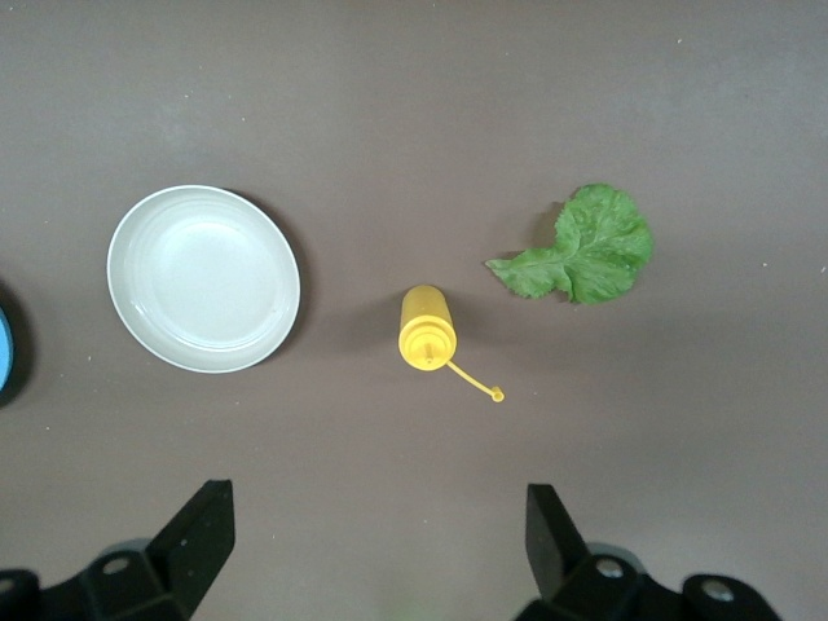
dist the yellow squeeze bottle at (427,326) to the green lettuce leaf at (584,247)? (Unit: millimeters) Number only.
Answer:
217
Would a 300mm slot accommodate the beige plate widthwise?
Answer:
yes
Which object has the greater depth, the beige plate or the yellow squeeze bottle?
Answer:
beige plate
